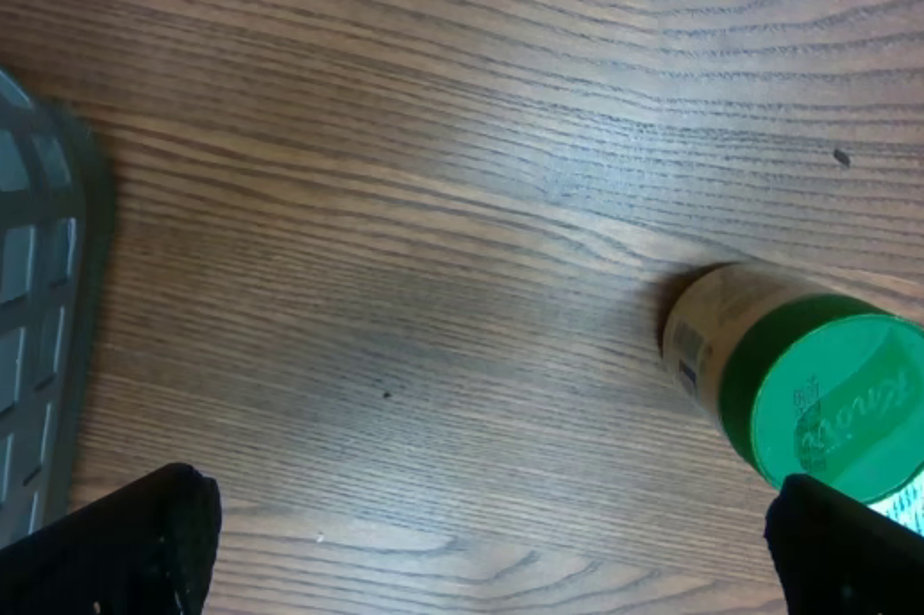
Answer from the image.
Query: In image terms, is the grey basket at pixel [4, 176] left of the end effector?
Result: Yep.
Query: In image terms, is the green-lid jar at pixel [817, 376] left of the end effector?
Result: Nope.
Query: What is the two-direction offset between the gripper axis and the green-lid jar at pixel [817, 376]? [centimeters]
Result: 10.0 cm to the right / 2.7 cm down.
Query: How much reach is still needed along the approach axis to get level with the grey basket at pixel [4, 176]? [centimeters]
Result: 8.2 cm.
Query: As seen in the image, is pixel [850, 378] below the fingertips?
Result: Nope.
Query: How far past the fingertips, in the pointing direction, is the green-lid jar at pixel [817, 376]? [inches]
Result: 3.0 in.
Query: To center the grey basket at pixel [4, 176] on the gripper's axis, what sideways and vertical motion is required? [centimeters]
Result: 13.0 cm to the left / 3.3 cm up.
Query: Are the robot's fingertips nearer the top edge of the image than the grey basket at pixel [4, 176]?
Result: Nope.
